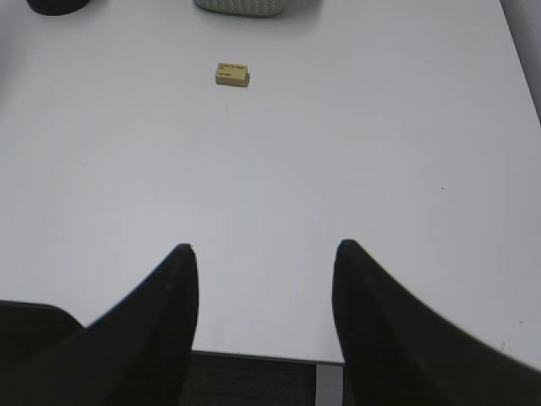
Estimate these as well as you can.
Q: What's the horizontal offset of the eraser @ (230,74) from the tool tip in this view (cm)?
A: 3.3 to the left
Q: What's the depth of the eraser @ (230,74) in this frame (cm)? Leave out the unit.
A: 43.4
